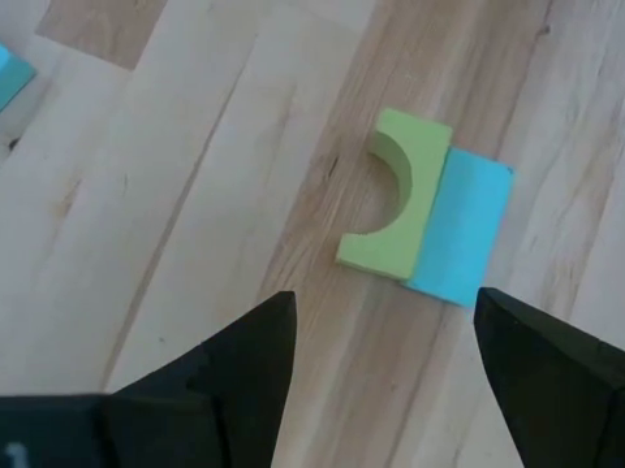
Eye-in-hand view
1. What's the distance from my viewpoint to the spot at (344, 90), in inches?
7.5
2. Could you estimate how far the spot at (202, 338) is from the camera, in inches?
7.1
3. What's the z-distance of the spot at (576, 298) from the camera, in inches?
7.0
